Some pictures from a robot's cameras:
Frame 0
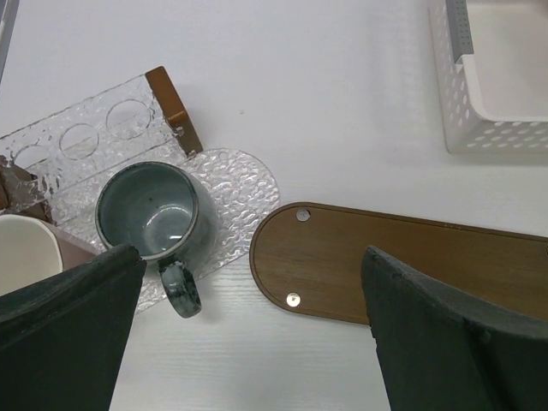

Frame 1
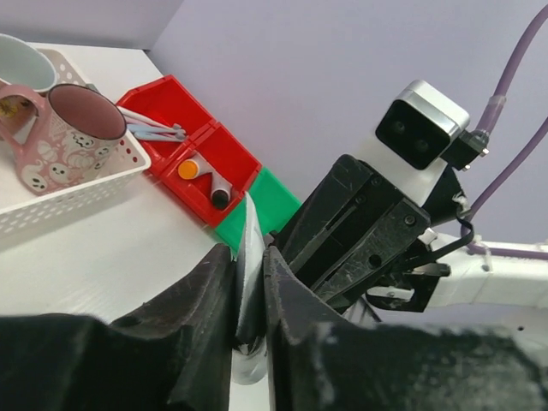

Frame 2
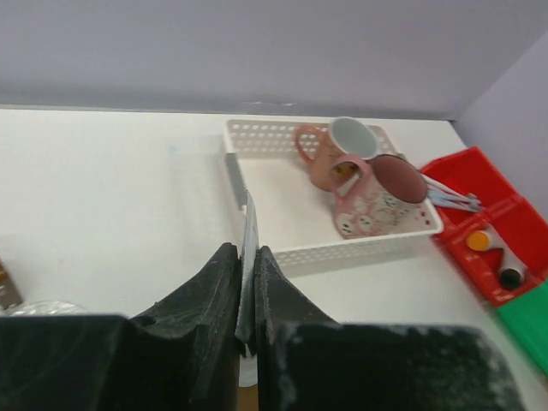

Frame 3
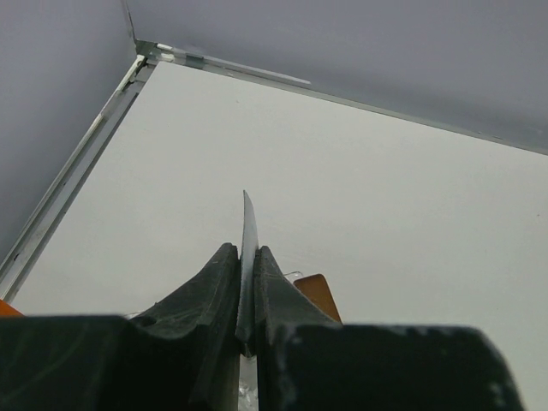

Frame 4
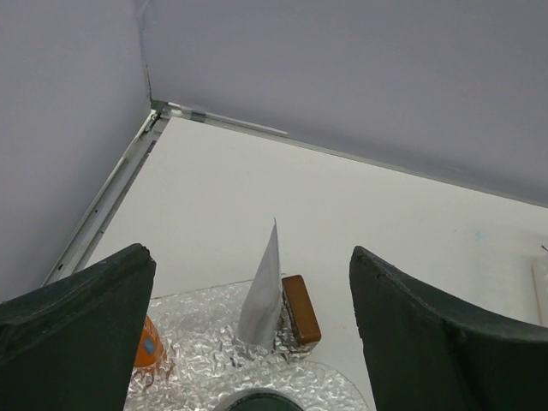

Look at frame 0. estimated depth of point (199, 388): 0.33 m
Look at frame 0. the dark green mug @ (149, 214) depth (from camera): 0.35 m
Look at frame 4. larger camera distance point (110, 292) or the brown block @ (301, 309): the brown block @ (301, 309)
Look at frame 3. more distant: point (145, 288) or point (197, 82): point (197, 82)
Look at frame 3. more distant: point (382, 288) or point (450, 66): point (450, 66)
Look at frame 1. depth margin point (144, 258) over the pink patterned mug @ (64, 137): 0.12 m
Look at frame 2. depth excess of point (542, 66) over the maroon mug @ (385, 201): 0.27 m
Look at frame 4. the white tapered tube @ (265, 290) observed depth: 0.25 m
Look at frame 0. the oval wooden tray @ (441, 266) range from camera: 0.33 m
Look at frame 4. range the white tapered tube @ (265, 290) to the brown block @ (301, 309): 0.07 m
